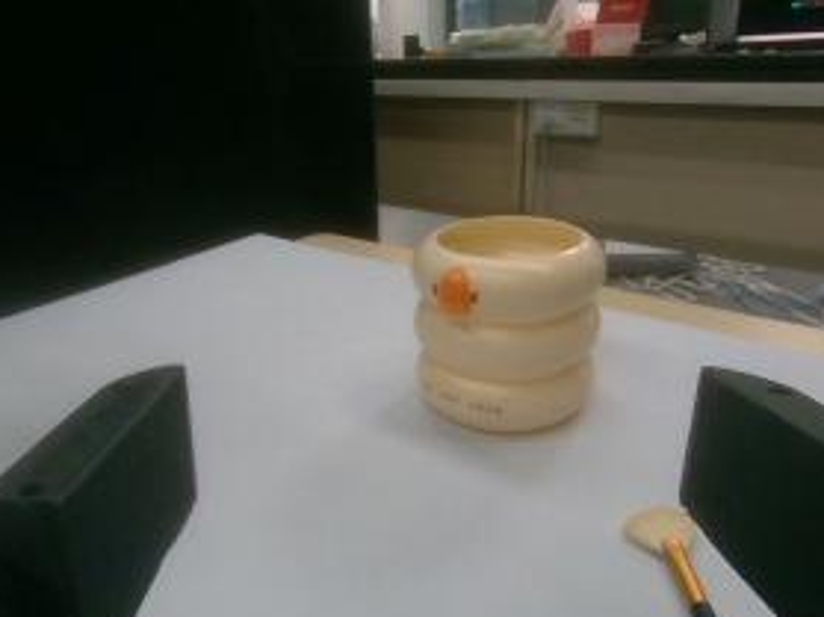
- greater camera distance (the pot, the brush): pot
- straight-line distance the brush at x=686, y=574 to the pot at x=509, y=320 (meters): 0.136
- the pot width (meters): 0.097
